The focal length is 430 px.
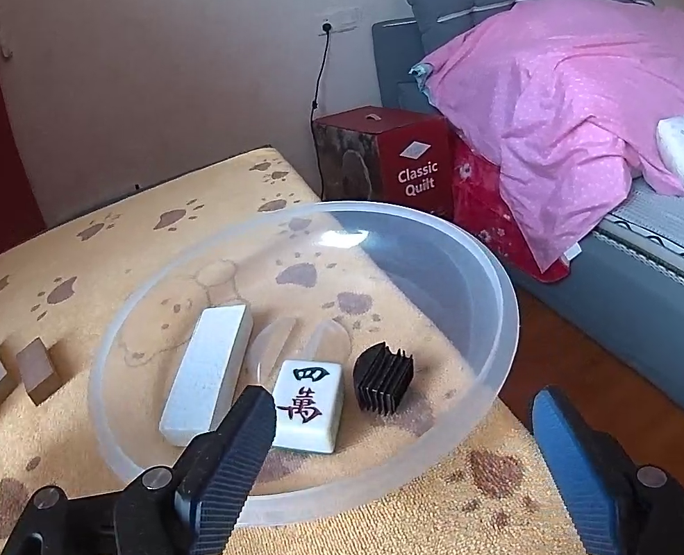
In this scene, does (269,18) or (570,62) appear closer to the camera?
(570,62)

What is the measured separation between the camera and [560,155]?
949mm

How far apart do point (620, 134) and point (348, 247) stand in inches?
35.73

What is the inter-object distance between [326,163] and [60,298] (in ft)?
4.637

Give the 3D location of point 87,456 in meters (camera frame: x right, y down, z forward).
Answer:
(-0.146, 0.098, 0.194)

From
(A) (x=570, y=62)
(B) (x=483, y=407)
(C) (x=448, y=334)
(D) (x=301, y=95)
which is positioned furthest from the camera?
(D) (x=301, y=95)

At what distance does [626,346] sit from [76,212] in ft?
6.645

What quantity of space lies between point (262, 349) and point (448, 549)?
0.151m

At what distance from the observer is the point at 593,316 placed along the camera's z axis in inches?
40.27

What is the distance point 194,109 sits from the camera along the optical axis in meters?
1.558

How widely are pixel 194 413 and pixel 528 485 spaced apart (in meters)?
0.153

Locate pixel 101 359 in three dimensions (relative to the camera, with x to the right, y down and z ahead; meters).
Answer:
(-0.136, 0.045, 0.210)

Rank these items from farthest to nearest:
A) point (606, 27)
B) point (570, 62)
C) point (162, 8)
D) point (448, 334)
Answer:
point (162, 8)
point (606, 27)
point (570, 62)
point (448, 334)

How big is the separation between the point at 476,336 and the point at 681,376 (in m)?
0.950

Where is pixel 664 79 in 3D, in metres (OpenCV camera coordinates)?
(0.929, -0.604, 0.902)

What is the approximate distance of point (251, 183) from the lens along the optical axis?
478mm

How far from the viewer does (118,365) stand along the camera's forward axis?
23.0cm

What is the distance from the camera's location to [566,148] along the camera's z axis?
926 mm

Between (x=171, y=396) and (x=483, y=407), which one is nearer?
(x=483, y=407)

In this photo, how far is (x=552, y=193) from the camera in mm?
1018

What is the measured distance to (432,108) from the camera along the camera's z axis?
151.6 cm

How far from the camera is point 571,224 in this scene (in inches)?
38.64

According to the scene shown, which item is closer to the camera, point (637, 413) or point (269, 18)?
point (637, 413)
